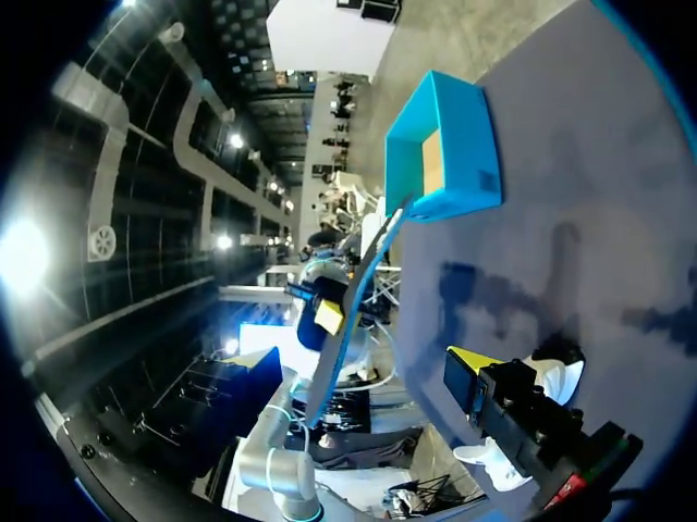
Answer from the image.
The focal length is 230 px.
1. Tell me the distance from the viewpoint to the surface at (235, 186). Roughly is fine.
6.3 m
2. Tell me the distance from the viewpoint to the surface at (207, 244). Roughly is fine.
5.5 m
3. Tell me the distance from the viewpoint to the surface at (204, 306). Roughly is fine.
5.5 m
